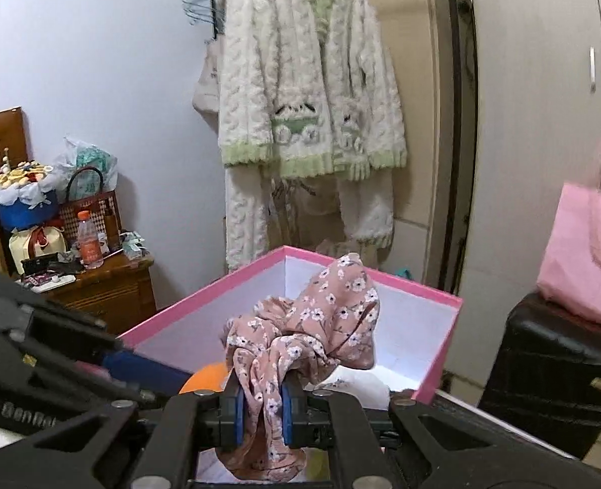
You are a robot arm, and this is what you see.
(1) Where along the depth axis is the knitted cardigan near (307, 111), counting from the camera?
Solution: 90.0 cm.
(2) What's the distance to the pink floral cloth near (307, 327) from the camera position?
Solution: 14.3 cm.
(3) From the camera, how far is the black suitcase near (553, 372)?
Solution: 65.1 cm.
